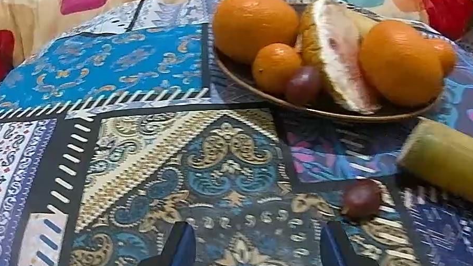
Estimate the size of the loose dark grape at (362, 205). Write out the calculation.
Real size ≈ 2.2 cm
Edge pixels: (362, 179), (362, 221)
Size in pixels = 221 - 179 = 42 px
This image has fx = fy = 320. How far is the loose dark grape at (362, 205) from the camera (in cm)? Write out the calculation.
Distance = focal length × real size / size in pixels = 320 × 2.2 / 42 = 16.8 cm
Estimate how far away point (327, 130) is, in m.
0.211
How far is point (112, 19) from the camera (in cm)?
39.8
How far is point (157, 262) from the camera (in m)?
0.091
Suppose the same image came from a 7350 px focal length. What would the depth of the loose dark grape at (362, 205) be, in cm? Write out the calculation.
Distance = focal length × real size / size in pixels = 7350 × 2.2 / 42 = 385.0 cm
